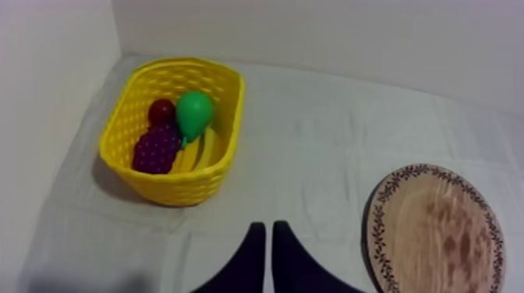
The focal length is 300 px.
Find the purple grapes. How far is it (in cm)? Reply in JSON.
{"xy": [156, 150], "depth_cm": 43.4}
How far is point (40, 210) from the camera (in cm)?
40.9
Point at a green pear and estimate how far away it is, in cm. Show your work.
Location: (193, 112)
Edges: (192, 90), (198, 137)
Apparent size = sqrt((198 - 192)**2 + (137 - 90)**2) = 47 px
Physical size ~ 7.8 cm
Distance = focal length * physical size / apparent size = 300 * 7.8 / 47 = 49.8 cm
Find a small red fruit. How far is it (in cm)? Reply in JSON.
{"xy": [161, 111], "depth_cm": 47.9}
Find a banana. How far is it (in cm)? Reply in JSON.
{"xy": [208, 149], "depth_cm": 49.8}
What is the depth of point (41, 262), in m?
0.364
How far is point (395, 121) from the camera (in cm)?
58.4
